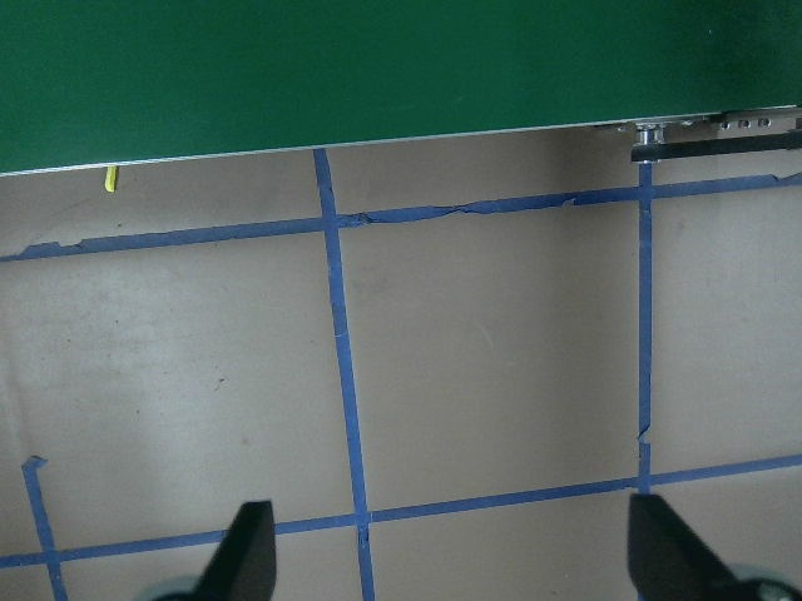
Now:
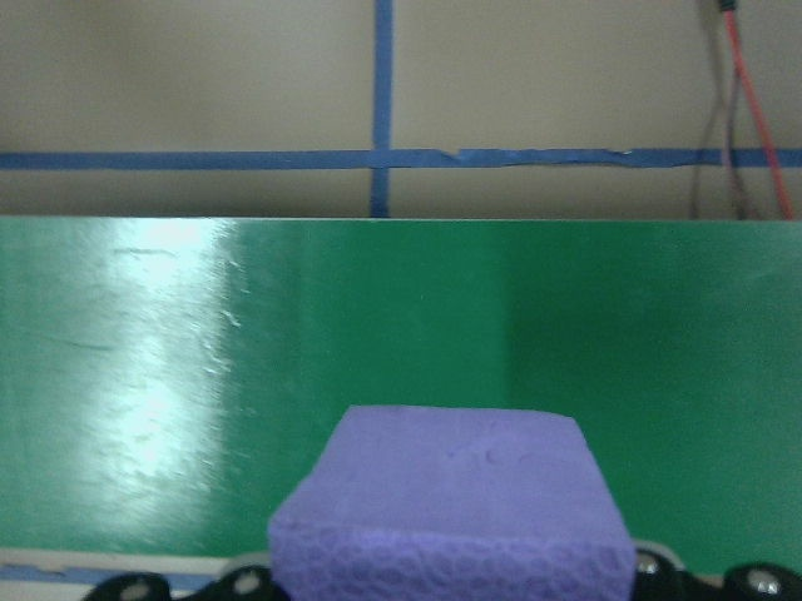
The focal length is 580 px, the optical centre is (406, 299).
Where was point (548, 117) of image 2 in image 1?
out of view
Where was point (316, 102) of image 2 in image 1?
out of view
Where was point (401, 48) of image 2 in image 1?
out of view
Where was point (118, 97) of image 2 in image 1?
out of view
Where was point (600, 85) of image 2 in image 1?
out of view
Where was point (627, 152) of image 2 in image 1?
out of view
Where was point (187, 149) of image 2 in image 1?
out of view
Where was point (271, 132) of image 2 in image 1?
out of view
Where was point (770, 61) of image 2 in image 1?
out of view
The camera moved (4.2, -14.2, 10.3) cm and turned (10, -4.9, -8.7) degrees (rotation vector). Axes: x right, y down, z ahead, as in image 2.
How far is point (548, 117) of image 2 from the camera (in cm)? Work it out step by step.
Same point in image 1: out of view, so can't triangulate
Estimated depth ≈ 31.6 cm
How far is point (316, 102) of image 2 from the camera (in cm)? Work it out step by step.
Same point in image 1: out of view, so can't triangulate
Estimated depth ≈ 31.7 cm
